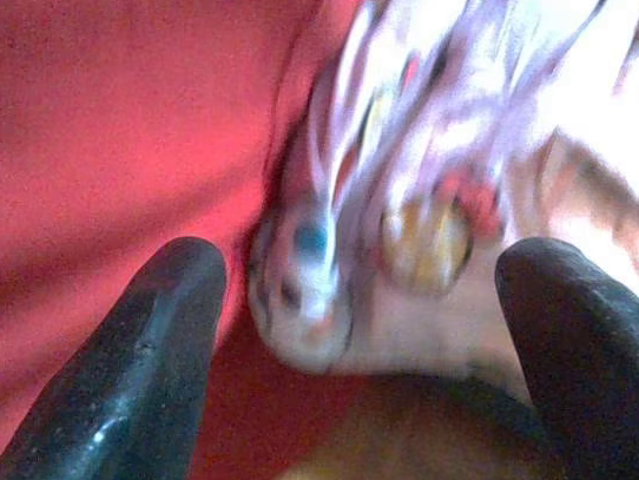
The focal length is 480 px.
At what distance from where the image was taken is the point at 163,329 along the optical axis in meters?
0.069

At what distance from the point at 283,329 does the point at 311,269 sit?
2.34 inches

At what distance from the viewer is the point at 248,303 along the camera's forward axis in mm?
353

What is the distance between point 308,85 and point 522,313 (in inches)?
10.06

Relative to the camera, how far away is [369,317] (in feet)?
1.135

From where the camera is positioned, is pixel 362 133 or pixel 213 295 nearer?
pixel 213 295

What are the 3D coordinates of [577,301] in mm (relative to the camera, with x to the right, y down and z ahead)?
(41, 10, 74)

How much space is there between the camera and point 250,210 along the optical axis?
303 mm

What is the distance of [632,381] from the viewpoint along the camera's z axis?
0.200ft

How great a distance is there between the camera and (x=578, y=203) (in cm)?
28.7

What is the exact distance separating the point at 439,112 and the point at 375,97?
45mm

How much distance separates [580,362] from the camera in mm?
72

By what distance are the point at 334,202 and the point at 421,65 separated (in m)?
0.119

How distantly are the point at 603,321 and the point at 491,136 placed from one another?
26.0cm

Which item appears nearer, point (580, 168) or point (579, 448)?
point (579, 448)

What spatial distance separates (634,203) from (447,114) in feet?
0.423

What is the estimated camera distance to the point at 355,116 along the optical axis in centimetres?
30.8

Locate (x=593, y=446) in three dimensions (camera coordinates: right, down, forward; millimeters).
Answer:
(40, 30, 68)

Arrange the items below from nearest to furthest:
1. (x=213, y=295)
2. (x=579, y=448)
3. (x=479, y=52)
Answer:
1. (x=579, y=448)
2. (x=213, y=295)
3. (x=479, y=52)

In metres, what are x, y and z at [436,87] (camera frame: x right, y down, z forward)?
(0.082, -0.106, 0.327)

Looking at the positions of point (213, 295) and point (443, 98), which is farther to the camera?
point (443, 98)

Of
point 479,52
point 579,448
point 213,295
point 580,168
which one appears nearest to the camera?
point 579,448

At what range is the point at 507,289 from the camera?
9.9cm
